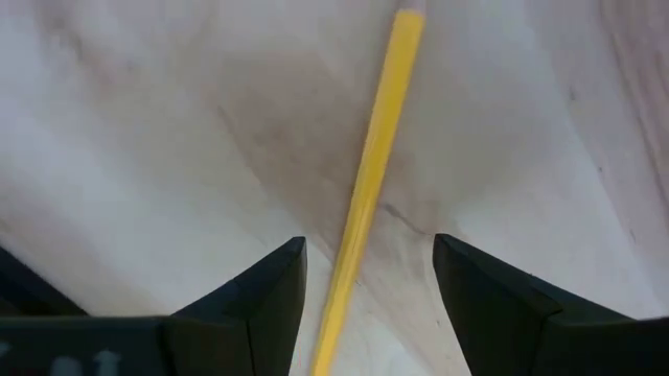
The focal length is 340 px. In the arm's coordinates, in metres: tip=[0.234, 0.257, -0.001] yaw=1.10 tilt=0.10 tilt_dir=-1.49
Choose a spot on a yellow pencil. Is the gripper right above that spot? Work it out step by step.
Yellow pencil: at (410, 16)
Where the gripper would land: (369, 240)
Gap right in the image ≈ 0.008 m
Gap up in the image ≈ 0.068 m
Image right, in the arm's axes = (cos(yaw), sin(yaw)) = (cos(1.10), sin(1.10)) = (0.454, 0.891)
Image up, in the arm's axes = (-sin(yaw), cos(yaw)) = (-0.891, 0.454)
Move = gap right · image right + gap up · image up = 0.008 · (0.454, 0.891) + 0.068 · (-0.891, 0.454) = (-0.057, 0.038) m
Target = tip + move = (0.234, 0.257) + (-0.057, 0.038) = (0.177, 0.295) m
Distance to move = √((-0.057)² + 0.038²) = 0.069 m
Lined up (within 0.02 m)? 0.069 ≥ 0.02, so no
